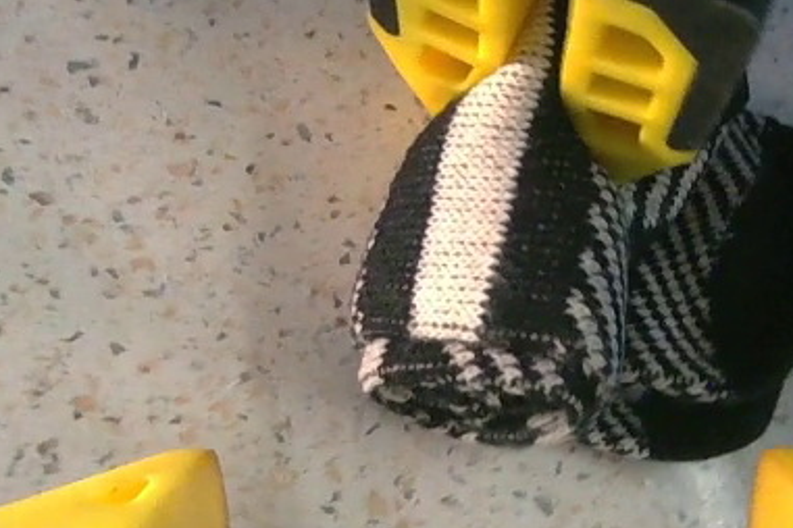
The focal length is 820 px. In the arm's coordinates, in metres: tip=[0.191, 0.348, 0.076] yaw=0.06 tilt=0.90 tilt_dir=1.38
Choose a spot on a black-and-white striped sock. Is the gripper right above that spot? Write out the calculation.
Black-and-white striped sock: at (579, 308)
Going straight down, the gripper lands at: (383, 512)
Gap right in the image ≈ 0.019 m
Gap up in the image ≈ 0.027 m
Image right, in the arm's axes = (cos(yaw), sin(yaw)) = (cos(0.06), sin(0.06)) = (0.998, 0.060)
Image up, in the arm's axes = (-sin(yaw), cos(yaw)) = (-0.060, 0.998)
Move = gap right × image right + gap up × image up = 0.019 × (0.998, 0.060) + 0.027 × (-0.060, 0.998) = (0.017, 0.028) m
Target = tip + move = (0.191, 0.348) + (0.017, 0.028) = (0.208, 0.376) m
Length of the move = √(0.017² + 0.028²) = 0.033 m
Lined up (within 0.02 m)? 0.033 ≥ 0.02, so no
